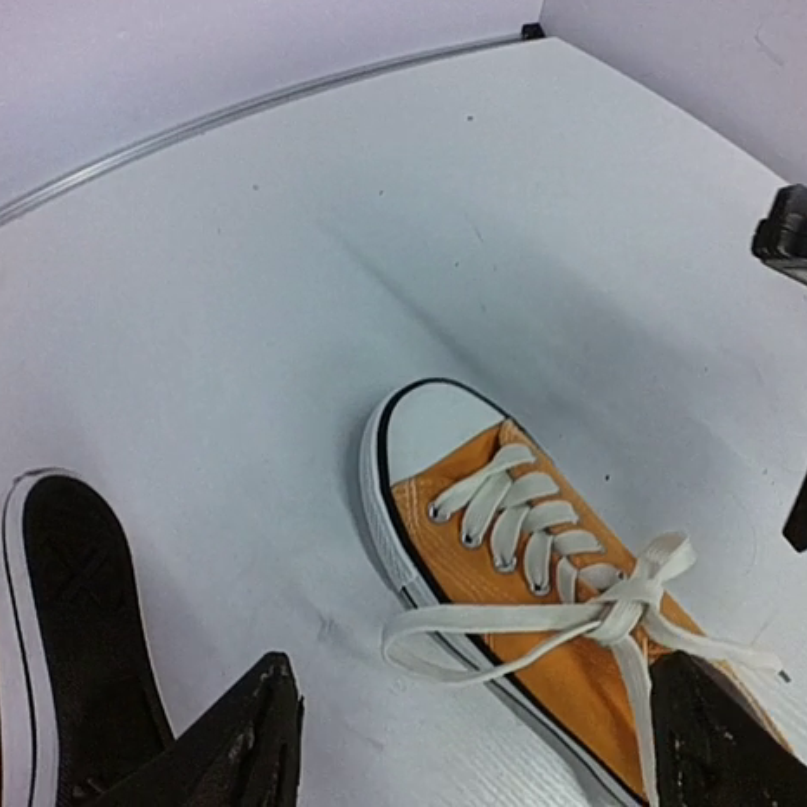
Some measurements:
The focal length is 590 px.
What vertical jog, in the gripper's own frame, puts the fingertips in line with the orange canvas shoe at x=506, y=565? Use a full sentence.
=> For the arm to point straight at the orange canvas shoe at x=506, y=565, its up/down shift in the tool frame is 7.5 cm down.
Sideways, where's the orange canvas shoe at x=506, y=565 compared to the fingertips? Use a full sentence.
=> Relative to the jaws, the side-to-side position of the orange canvas shoe at x=506, y=565 is 0.9 cm right.
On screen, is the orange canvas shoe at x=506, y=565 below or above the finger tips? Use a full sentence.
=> The orange canvas shoe at x=506, y=565 appears above the finger tips in the picture.
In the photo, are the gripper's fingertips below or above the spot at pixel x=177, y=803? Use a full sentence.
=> In the photo, the gripper's fingertips are above the spot at pixel x=177, y=803.
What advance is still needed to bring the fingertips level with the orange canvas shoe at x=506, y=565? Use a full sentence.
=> Only counting the approach direction, the orange canvas shoe at x=506, y=565 is forward of the fingertip plane by 10.9 cm.
